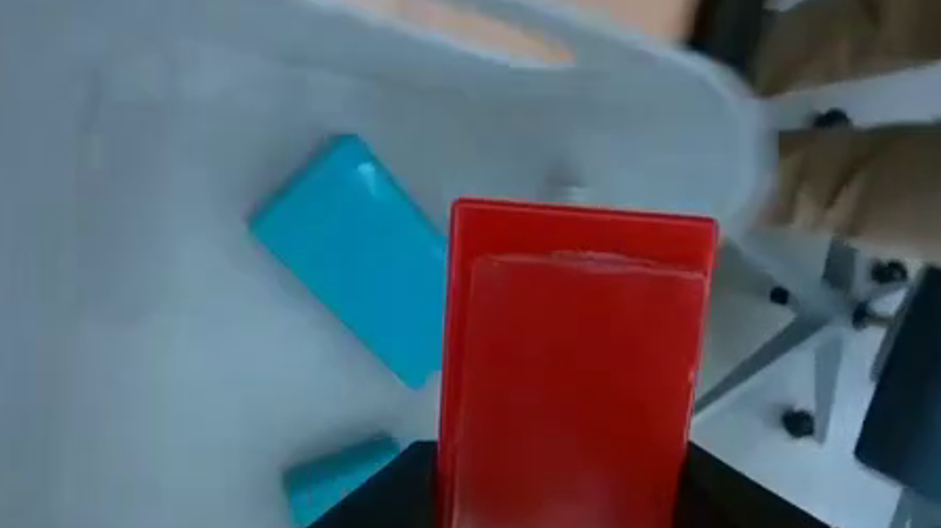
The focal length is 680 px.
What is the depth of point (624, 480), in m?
0.089
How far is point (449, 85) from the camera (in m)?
0.189
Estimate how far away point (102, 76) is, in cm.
16.1
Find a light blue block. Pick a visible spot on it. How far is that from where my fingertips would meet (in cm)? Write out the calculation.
Where the fingertips would meet: at (545, 471), depth ≈ 11.0 cm
Light blue block: at (342, 228), depth ≈ 18.2 cm
Ahead = object depth - fingertip depth = 18.2 - 11.0 = 7.2 cm
Right of the fingertips ≈ -4.7 cm
Down from the fingertips ≈ -5.2 cm
Straight-line distance = √(ahead² + right² + down²) = √(7.2² + (-4.7)² + (-5.2)²) = 10.0 cm
